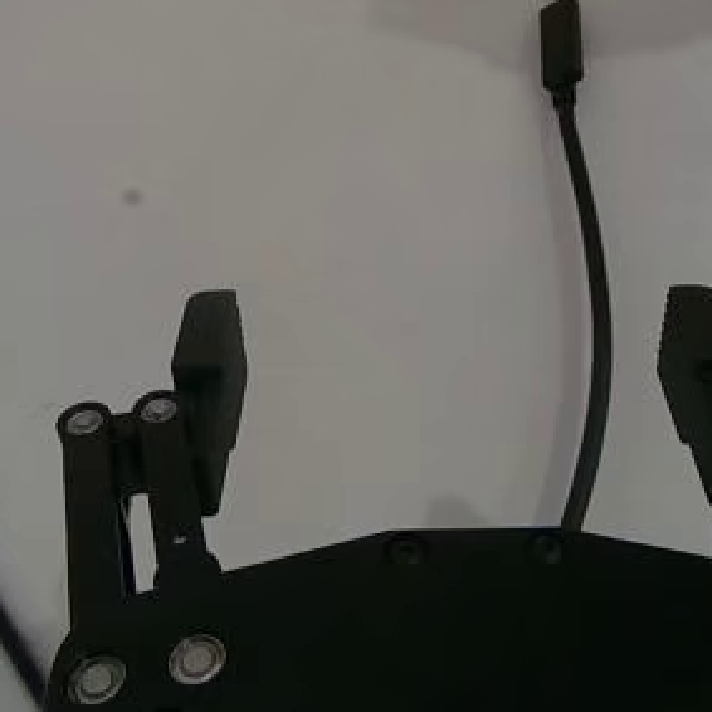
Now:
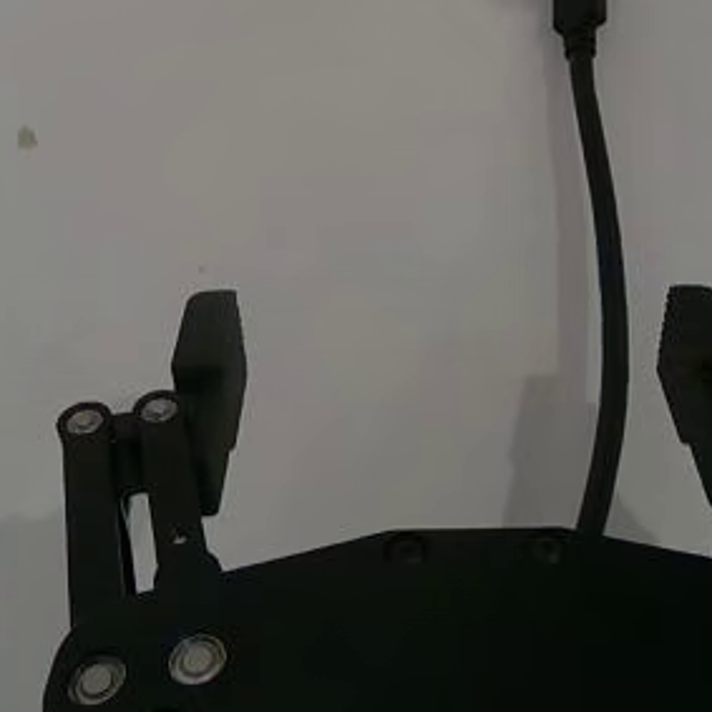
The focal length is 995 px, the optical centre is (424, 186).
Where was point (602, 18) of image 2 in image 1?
[580, 75]
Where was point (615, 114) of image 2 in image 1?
[594, 150]
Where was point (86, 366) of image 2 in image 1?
hidden
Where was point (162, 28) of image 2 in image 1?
[231, 107]
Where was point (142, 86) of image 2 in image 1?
[218, 152]
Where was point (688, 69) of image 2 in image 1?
[651, 112]
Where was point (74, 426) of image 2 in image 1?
on the gripper
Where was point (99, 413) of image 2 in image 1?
on the gripper
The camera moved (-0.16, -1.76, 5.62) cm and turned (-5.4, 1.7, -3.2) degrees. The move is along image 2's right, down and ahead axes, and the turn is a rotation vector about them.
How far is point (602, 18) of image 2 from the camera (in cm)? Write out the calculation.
Same point in image 1: (580, 75)
Lens distortion: small
With the camera's turn undone = (580, 75) rotated by (5.4, -1.7, 3.2) degrees = (561, -12)
Parallax in x = 561 − 602 = -41 px
Pixels from centre = 561 − 424 = 137 px
Depth = (focal length × move right − pixels from centre × move ahead) ÷ parallax = (995 × (-0.16) − 137 × 5.62) ÷ (-41) = (-159.2 − 769.94) ÷ (-41) = -929.14 ÷ (-41) = 22.7 cm
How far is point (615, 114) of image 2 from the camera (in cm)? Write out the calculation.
Same point in image 1: (594, 150)
Lens distortion: small
With the camera's turn undone = (594, 150) rotated by (5.4, -1.7, 3.2) degrees = (569, 65)
Parallax in y = 65 − 114 = -49 px
Pixels from centre = 65 − 186 = -121 px
Depth = (focal length × move down − pixels from centre × move ahead) ÷ parallax = (995 × (-1.76) − (-121) × 5.62) ÷ (-49) = (-1751.2 − (-680.02)) ÷ (-49) = -1071.18 ÷ (-49) = 21.9 cm
